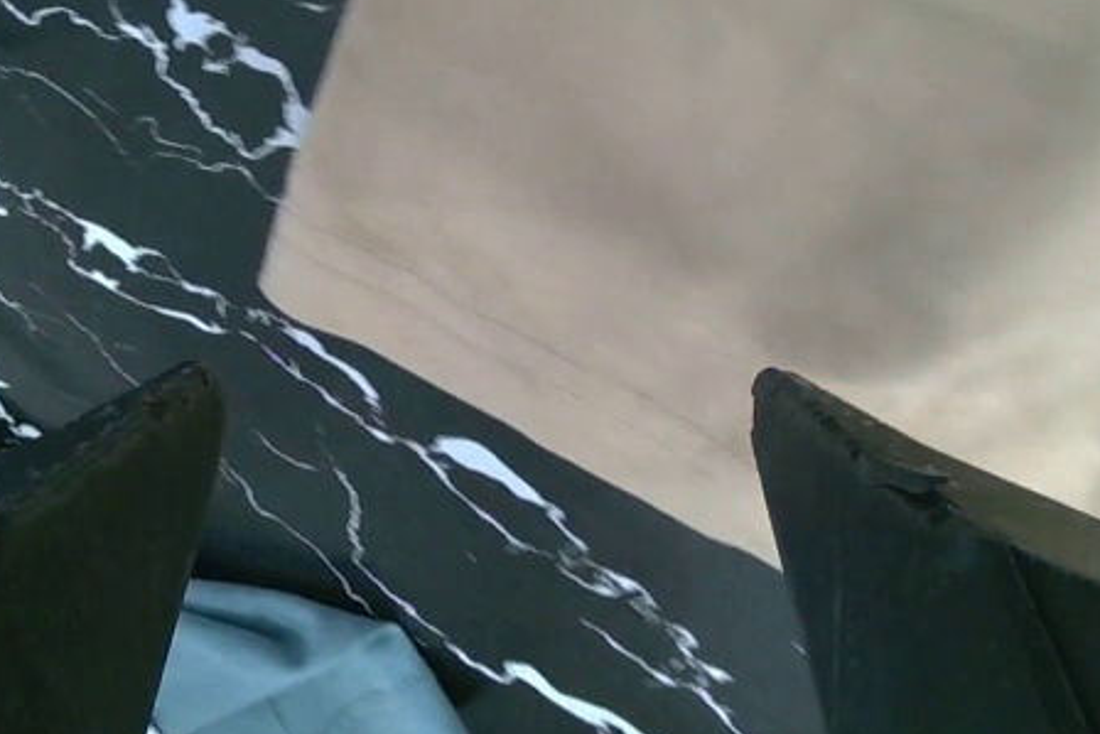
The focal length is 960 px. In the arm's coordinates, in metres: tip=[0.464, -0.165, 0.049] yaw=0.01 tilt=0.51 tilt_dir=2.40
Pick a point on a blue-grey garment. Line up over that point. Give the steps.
Blue-grey garment: pixel (295, 691)
Spot straight below the gripper: (560, 282)
Offset right in the image ≈ -0.071 m
Offset up in the image ≈ -0.151 m
Image right, in the arm's axes = (cos(yaw), sin(yaw)) = (cos(0.01), sin(0.01)) = (1.000, 0.010)
Image up, in the arm's axes = (-sin(yaw), cos(yaw)) = (-0.010, 1.000)
Move = offset right · image right + offset up · image up = -0.071 · (1.000, 0.010) + (-0.151) · (-0.010, 1.000) = (-0.069, -0.152) m
Goal = tip + move = (0.464, -0.165) + (-0.069, -0.152) = (0.395, -0.317) m
Length of the move = √((-0.069)² + (-0.152)²) = 0.167 m
Already lined up (within 0.02 m)? 0.167 ≥ 0.02, so no
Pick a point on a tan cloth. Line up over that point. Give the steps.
Tan cloth: pixel (816, 20)
Spot straight below the gripper: (560, 282)
Offset right in the image ≈ 0.038 m
Offset up in the image ≈ 0.055 m
Image right, in the arm's axes = (cos(yaw), sin(yaw)) = (cos(0.01), sin(0.01)) = (1.000, 0.010)
Image up, in the arm's axes = (-sin(yaw), cos(yaw)) = (-0.010, 1.000)
Move = offset right · image right + offset up · image up = 0.038 · (1.000, 0.010) + 0.055 · (-0.010, 1.000) = (0.037, 0.055) m
Goal = tip + move = (0.464, -0.165) + (0.037, 0.055) = (0.501, -0.110) m
Length of the move = √(0.037² + 0.055²) = 0.066 m
Already lined up (within 0.02 m)? 0.066 ≥ 0.02, so no
